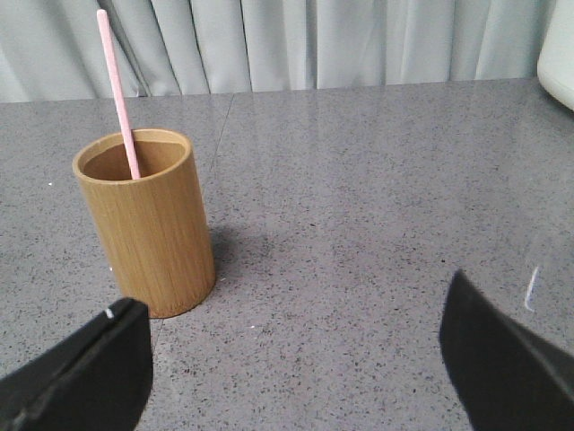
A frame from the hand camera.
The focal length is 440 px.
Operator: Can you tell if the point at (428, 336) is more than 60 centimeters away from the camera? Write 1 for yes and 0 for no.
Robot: 0
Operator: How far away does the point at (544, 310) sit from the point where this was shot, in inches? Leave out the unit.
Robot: 13.5
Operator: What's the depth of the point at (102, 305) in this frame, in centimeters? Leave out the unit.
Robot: 37.4
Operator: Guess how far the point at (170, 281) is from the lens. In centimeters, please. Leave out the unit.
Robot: 33.9
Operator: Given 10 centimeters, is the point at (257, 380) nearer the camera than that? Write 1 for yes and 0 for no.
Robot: 0
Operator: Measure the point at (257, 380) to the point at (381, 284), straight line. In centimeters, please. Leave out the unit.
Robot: 13.3
